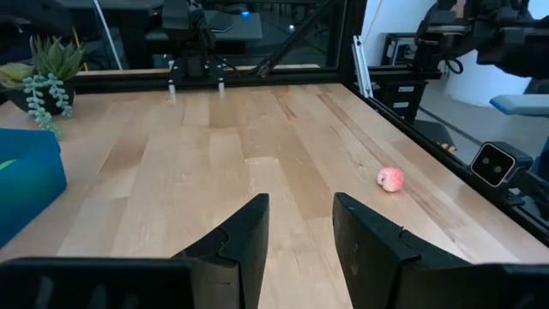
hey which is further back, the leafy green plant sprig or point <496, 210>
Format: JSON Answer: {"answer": "leafy green plant sprig"}
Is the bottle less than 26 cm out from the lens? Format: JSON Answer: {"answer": null}
